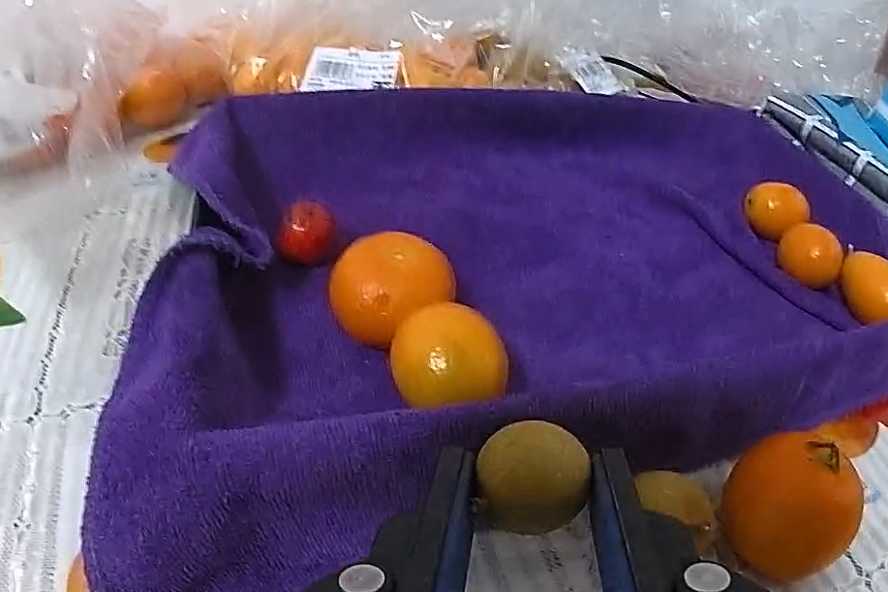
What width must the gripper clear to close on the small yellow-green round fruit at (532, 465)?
About 0.022 m
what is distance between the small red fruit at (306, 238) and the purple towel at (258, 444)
About 0.108 m
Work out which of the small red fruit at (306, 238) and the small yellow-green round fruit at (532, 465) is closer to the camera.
The small yellow-green round fruit
